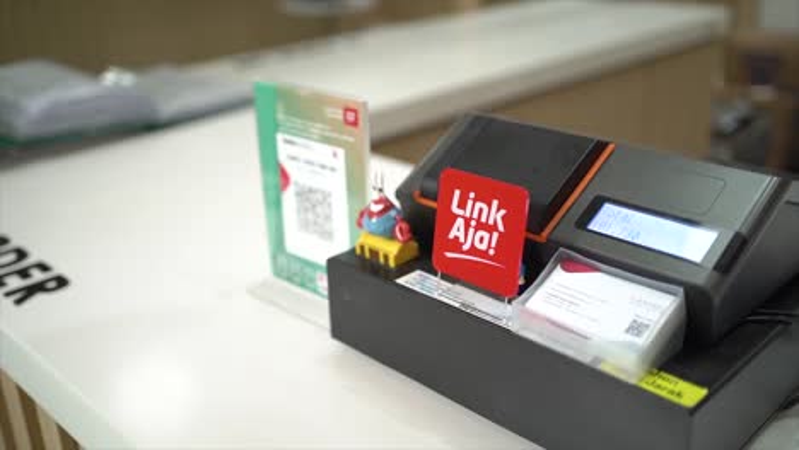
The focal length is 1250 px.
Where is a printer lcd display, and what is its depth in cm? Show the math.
Position in the image: (653, 232)
Edge pixels: (593, 217), (711, 246)
Size in the image = √((711 − 593)² + (246 − 217)²) = 122 px
True size ≈ 7.7 cm
Distance = focal length × true size / size in the image = 1250 × 7.7 / 122 = 78.9 cm
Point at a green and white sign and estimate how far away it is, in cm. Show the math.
Position in the image: (311, 178)
Edge pixels: (308, 89), (311, 290)
Size in the image = √((311 − 308)² + (290 − 89)²) = 201 px
True size ≈ 15.7 cm
Distance = focal length × true size / size in the image = 1250 × 15.7 / 201 = 97.6 cm
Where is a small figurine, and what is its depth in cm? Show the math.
Position in the image: (384, 232)
Edge pixels: (373, 188), (398, 265)
Size in the image = √((398 − 373)² + (265 − 188)²) = 81 px
True size ≈ 5.8 cm
Distance = focal length × true size / size in the image = 1250 × 5.8 / 81 = 89.5 cm
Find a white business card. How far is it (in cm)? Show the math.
Position in the image: (600, 304)
Edge pixels: (535, 292), (664, 316)
Size in the image = √((664 − 535)² + (316 − 292)²) = 131 px
True size ≈ 8.2 cm
Distance = focal length × true size / size in the image = 1250 × 8.2 / 131 = 78.2 cm
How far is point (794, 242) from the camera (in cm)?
81.2
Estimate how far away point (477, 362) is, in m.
0.82
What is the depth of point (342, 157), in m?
0.94
